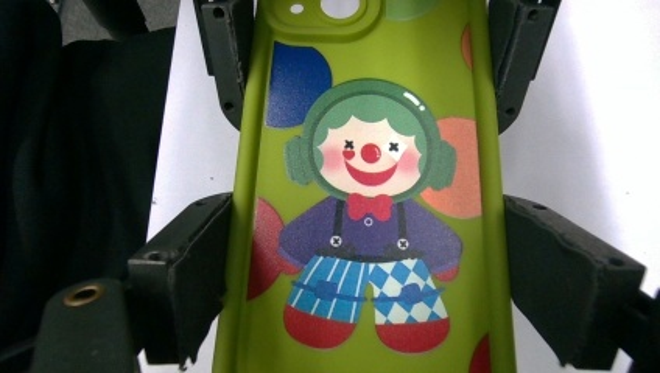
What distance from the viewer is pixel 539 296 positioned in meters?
0.07

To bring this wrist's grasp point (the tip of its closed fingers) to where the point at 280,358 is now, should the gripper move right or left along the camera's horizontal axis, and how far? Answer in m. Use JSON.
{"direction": "left", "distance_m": 0.019}

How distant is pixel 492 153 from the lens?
0.08 metres

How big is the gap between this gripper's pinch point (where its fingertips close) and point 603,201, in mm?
152

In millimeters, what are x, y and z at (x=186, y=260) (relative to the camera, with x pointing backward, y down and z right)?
(-60, 13, -26)

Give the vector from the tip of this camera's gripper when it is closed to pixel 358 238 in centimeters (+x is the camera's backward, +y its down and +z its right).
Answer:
(3.5, 0.5, -0.2)

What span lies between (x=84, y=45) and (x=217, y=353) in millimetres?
387

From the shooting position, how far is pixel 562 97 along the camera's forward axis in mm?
198

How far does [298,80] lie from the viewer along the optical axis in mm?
89

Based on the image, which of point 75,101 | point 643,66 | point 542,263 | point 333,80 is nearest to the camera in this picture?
point 542,263

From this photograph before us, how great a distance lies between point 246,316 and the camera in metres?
0.07

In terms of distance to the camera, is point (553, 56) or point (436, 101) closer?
point (436, 101)

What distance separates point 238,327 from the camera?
0.07m

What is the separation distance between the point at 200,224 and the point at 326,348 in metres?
0.04

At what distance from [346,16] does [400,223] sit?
0.189ft

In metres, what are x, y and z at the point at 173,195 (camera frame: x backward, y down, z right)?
(-0.191, 0.005, -0.088)

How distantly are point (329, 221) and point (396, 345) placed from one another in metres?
0.03

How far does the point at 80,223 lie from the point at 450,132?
11.94 inches

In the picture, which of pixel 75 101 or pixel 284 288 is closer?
pixel 284 288

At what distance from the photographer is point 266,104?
87 millimetres

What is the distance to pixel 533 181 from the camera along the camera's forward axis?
184mm

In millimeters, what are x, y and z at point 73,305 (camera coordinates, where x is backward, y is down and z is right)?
(-52, 19, -40)

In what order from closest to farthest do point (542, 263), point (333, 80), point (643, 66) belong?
point (542, 263), point (333, 80), point (643, 66)

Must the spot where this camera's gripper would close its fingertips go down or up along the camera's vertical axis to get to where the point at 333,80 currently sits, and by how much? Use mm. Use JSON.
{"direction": "up", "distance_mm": 35}

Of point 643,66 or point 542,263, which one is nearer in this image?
point 542,263

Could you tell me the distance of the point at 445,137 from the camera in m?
0.08

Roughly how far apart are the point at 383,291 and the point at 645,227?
0.18 metres
